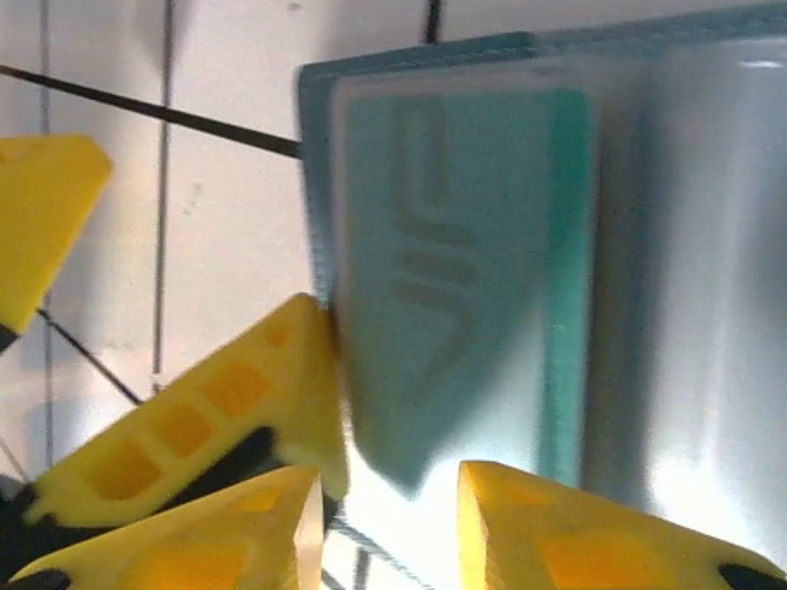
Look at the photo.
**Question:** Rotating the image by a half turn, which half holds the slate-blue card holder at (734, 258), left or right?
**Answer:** Left

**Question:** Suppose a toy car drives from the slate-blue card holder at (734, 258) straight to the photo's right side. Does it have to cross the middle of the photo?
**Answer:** No

